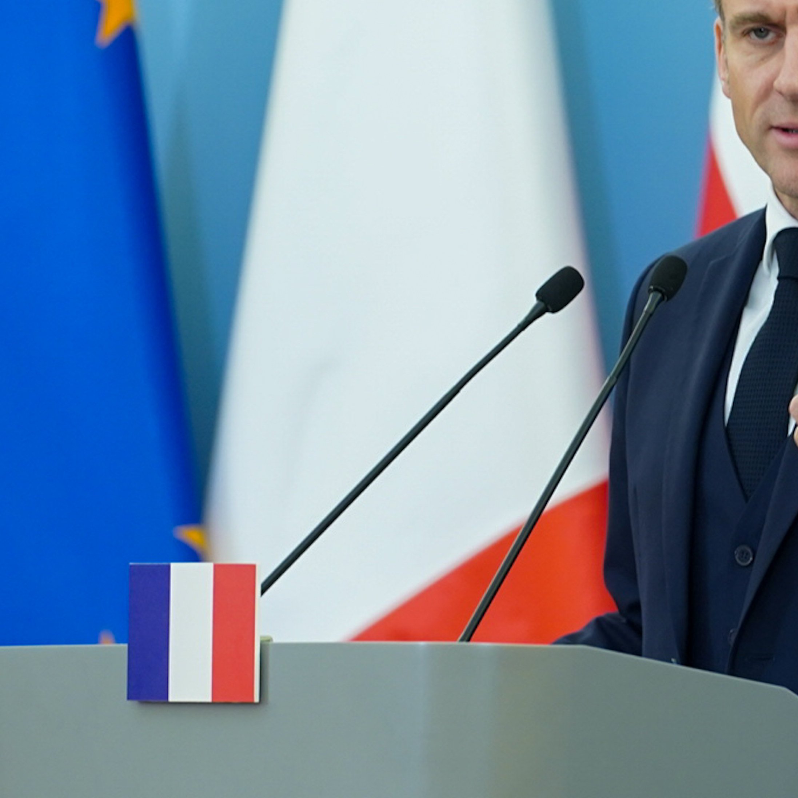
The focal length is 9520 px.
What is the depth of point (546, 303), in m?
5.846
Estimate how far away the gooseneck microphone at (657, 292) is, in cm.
583.7
